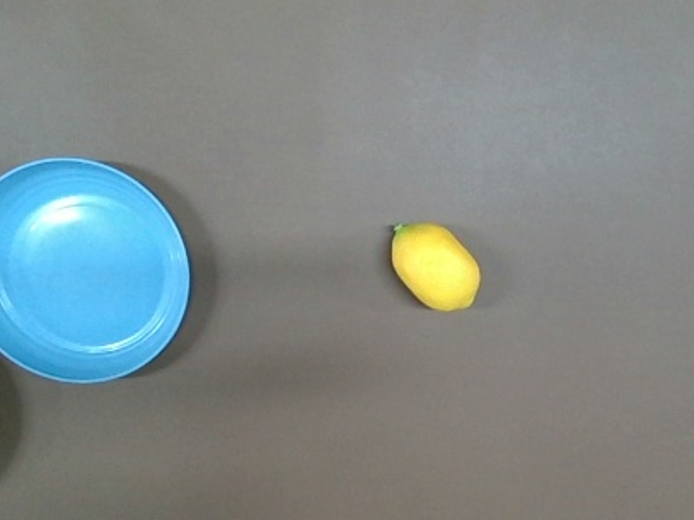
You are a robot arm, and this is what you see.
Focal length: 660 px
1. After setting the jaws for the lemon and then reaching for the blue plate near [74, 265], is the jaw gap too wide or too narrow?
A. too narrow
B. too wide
A
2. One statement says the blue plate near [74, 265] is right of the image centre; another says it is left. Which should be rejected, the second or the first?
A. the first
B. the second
A
